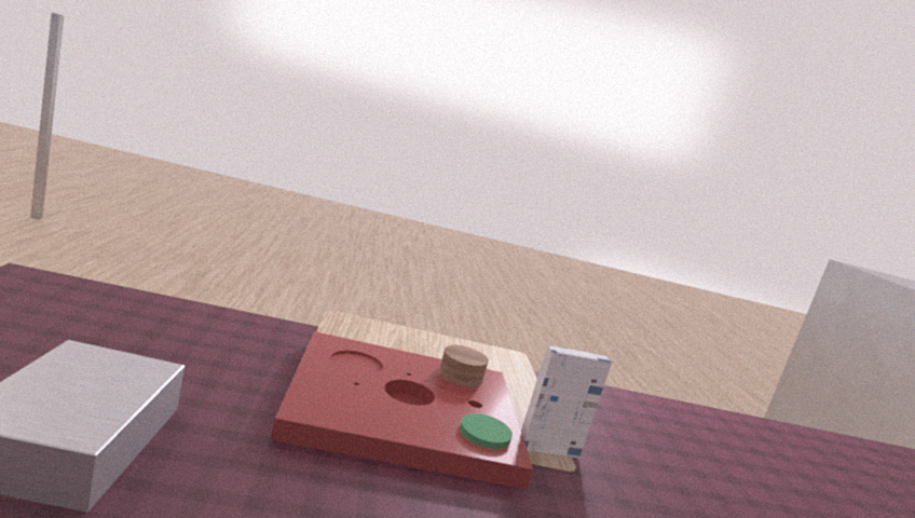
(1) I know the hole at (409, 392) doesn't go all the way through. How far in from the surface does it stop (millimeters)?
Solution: 15
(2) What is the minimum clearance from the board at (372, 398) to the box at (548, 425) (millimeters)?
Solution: 4
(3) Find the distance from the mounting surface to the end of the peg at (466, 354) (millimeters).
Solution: 24
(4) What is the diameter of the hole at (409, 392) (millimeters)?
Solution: 48
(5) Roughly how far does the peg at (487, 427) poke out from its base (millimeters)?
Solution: 6
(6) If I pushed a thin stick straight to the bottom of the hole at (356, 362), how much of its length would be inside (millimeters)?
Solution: 4
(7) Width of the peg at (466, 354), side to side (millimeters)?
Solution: 47
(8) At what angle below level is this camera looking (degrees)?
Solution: 13
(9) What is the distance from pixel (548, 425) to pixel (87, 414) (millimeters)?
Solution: 358
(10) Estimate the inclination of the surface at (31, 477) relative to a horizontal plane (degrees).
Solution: 90
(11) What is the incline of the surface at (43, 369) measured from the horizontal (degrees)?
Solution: 0
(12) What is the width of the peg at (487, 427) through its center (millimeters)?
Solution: 46
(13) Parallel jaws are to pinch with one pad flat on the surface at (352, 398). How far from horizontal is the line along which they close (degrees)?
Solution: 90
